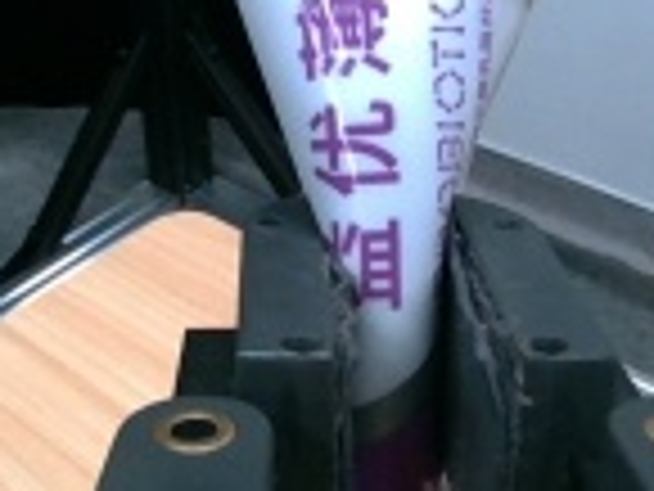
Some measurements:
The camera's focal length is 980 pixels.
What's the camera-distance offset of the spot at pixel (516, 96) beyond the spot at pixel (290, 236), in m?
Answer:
1.42 meters
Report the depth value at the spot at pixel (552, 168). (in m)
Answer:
1.55 meters
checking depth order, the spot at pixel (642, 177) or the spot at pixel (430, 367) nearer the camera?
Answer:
the spot at pixel (430, 367)
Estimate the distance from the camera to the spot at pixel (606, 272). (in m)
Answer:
1.48 meters
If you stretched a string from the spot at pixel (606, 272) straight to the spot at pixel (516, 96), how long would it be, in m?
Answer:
0.30 meters
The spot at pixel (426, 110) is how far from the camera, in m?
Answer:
0.08 meters
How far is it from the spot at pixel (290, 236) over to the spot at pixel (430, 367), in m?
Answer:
0.02 meters
